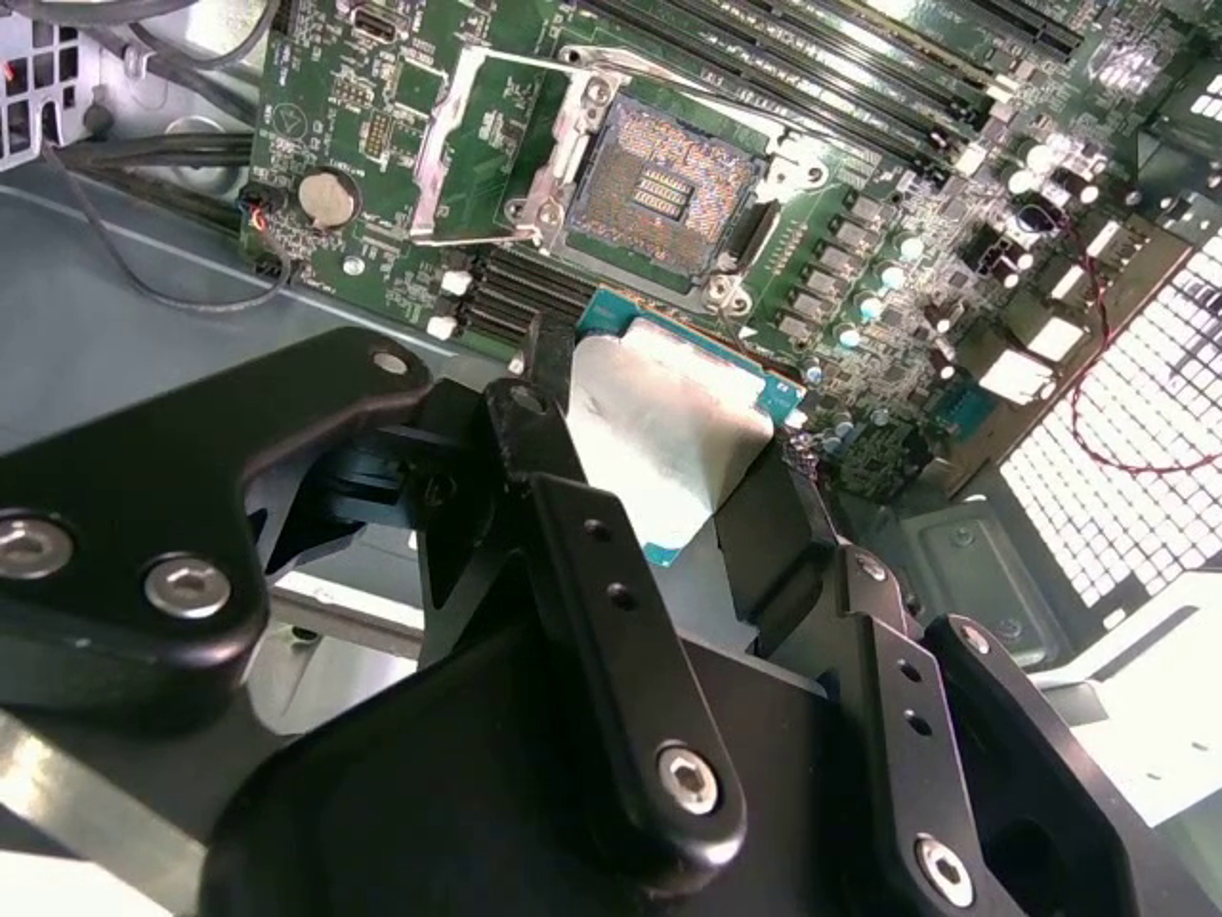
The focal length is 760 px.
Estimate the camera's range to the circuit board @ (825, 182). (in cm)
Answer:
27.2 centimetres from the camera.
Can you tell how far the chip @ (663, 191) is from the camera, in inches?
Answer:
Maybe 10.8 inches.
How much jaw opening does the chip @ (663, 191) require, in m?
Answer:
0.055 metres or so.
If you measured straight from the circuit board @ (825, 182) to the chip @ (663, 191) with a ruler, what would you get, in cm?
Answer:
I'd say 5.9 centimetres.
